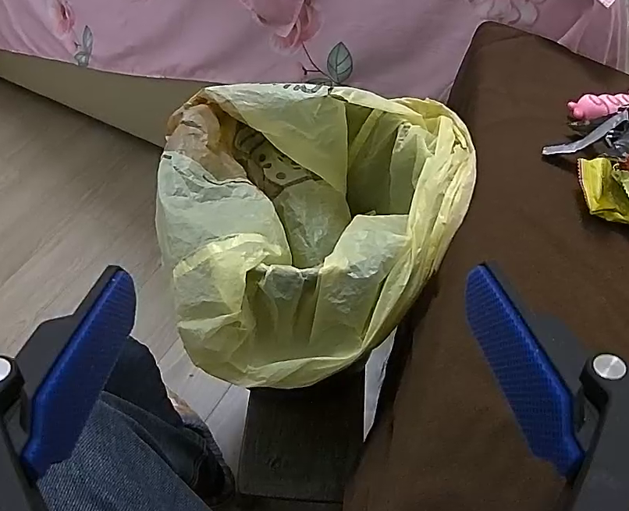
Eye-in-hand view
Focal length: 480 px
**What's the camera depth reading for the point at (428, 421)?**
223 mm

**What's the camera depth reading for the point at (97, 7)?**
802 mm

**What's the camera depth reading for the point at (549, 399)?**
80 mm

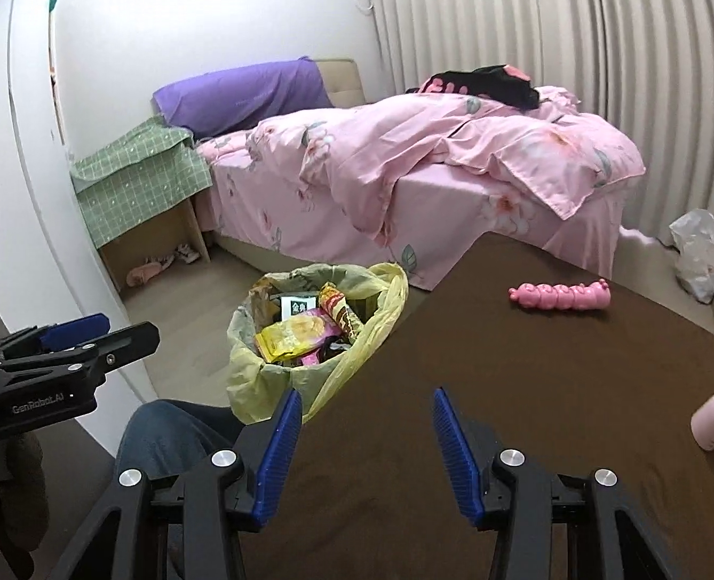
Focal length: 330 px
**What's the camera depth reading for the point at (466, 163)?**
565 mm

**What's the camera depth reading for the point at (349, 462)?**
234 mm

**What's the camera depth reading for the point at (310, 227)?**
994 mm

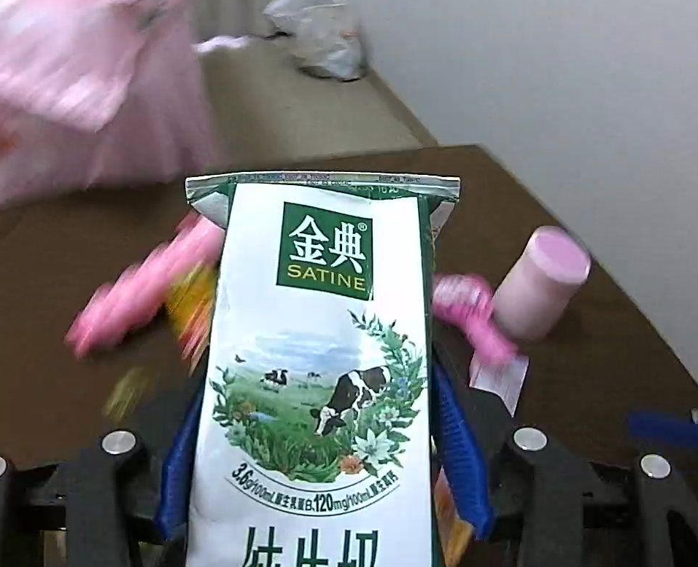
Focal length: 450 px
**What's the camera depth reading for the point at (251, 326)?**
101 mm

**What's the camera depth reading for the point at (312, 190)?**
121 mm

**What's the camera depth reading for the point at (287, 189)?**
120 mm

